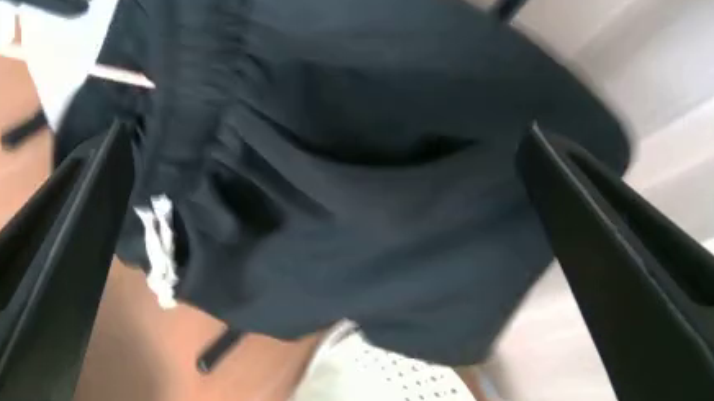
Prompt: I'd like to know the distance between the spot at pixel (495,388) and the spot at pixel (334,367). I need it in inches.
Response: 16.9

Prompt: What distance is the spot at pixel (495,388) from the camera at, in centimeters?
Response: 143.5

